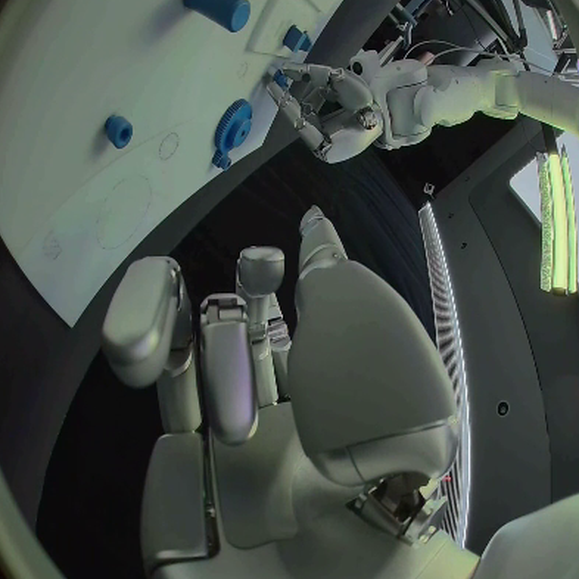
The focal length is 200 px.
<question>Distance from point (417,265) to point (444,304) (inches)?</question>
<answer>20.4</answer>
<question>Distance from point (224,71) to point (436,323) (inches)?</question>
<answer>98.2</answer>
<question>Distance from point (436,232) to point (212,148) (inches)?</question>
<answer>120.7</answer>
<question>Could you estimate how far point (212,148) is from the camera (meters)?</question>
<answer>0.217</answer>
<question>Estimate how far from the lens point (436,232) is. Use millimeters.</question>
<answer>2295</answer>
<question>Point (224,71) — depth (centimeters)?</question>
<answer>13.8</answer>
